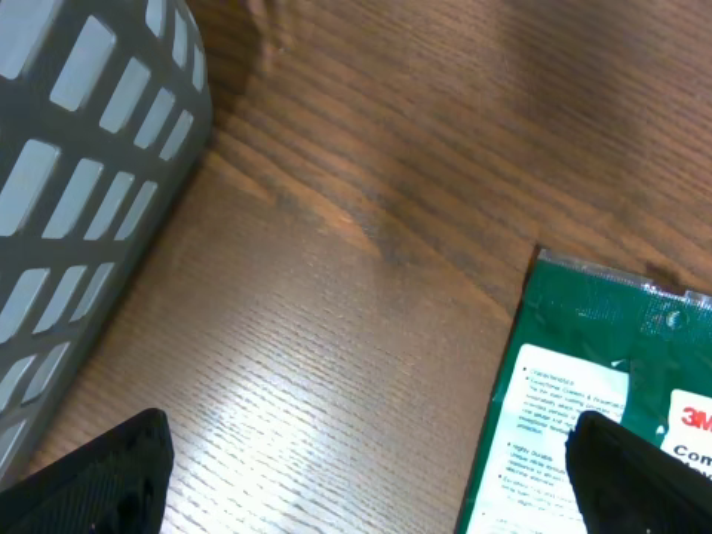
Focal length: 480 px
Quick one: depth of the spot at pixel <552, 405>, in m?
It's 0.22 m away.

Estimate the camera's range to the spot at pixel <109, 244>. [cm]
Close to 19 cm.

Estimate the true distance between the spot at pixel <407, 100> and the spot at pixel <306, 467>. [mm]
186 mm

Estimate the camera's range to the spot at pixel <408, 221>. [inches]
Depth: 9 in.

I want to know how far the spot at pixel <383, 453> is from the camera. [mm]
That's 231 mm.

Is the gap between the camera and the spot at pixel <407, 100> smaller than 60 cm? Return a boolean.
True

